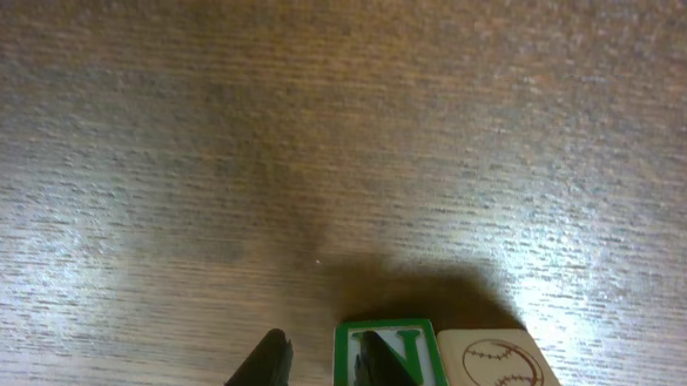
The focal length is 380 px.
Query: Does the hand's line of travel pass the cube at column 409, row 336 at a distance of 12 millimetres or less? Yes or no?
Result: No
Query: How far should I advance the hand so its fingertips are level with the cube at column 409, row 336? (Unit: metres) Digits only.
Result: 0.014
